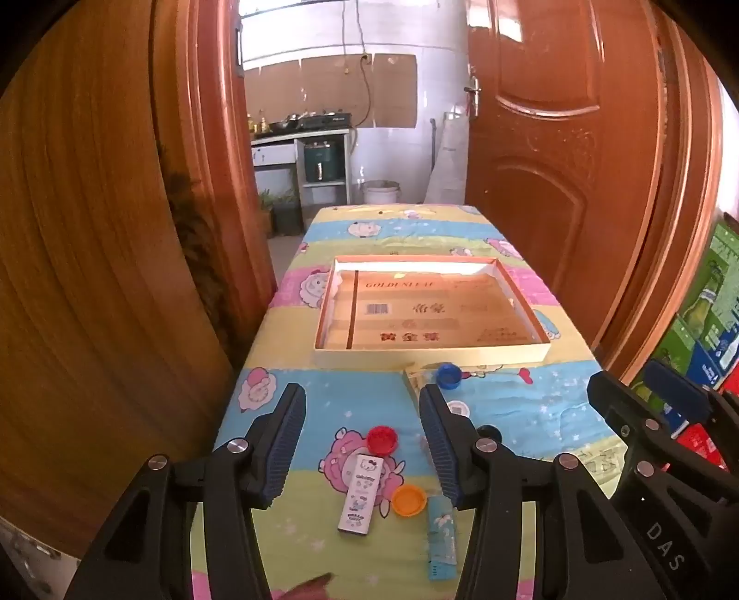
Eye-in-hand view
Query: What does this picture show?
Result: A black gripper is held over a table with a colorful cartoon-print cover, with a shallow cardboard box and some small items on it, near an open wooden door.
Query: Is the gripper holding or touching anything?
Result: No, it looks empty.
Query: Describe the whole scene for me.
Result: A long table with a colorful cartoon-patterned cover stands by a doorway with reddish-brown woodwork, and it holds a shallow cardboard box, several colored round caps and a couple of slim packages. Beyond the doorway is a room with white walls, a counter with cookware on it and a bucket on the floor. Black gripper parts fill the lower part of the view.
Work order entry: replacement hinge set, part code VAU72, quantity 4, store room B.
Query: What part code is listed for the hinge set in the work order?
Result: The part code listed is VAU72.
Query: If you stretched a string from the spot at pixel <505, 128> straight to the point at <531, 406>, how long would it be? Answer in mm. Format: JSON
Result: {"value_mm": 976}
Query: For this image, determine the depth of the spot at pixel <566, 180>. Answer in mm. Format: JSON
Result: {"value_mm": 600}
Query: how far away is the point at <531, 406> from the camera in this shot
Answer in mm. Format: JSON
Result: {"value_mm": 281}
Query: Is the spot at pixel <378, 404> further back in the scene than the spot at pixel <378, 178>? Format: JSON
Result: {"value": false}
